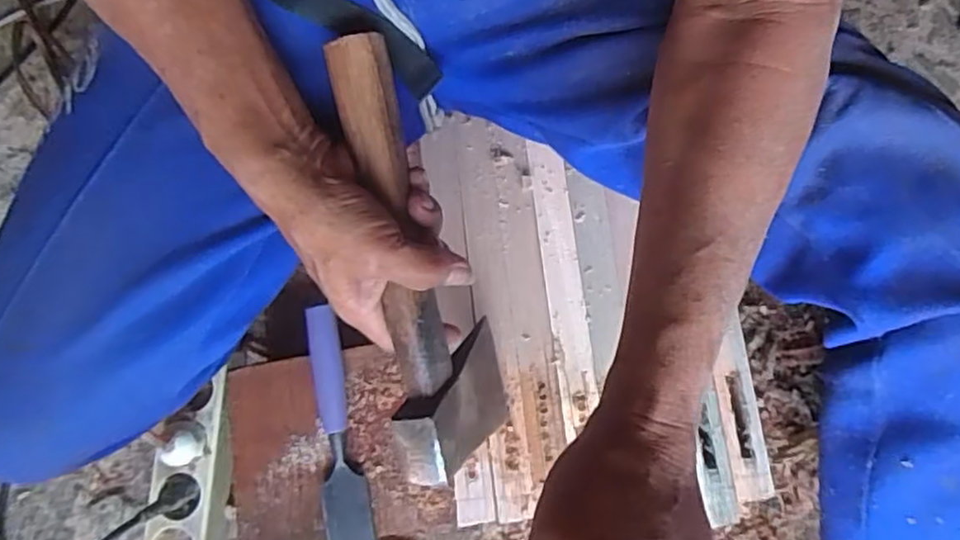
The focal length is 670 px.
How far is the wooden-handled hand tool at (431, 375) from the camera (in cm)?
42.7
